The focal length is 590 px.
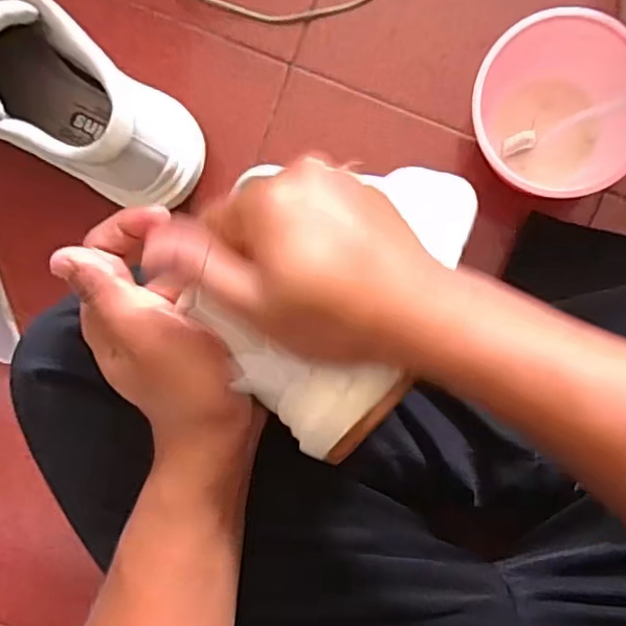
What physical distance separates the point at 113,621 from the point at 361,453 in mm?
172

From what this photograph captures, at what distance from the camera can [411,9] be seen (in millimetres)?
541

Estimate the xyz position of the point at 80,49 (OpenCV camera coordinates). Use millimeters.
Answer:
(-162, -186, 490)

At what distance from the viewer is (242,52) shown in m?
0.568

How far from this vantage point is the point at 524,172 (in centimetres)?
51.7

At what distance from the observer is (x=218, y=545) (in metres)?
0.298

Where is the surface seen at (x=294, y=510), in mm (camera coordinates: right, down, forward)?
(-7, 132, 377)

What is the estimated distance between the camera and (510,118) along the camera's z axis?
520mm

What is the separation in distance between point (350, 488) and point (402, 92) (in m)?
0.351

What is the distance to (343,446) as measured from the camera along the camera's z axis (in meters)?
0.279

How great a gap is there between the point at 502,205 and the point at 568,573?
0.303 meters

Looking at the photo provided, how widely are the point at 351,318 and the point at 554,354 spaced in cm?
8.1

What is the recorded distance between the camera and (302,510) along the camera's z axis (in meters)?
0.377

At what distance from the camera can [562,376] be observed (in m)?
0.215

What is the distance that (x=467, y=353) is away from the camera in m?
0.231

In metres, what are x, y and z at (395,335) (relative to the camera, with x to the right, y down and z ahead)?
(0.036, 0.011, 0.238)

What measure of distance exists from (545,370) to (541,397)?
11 millimetres
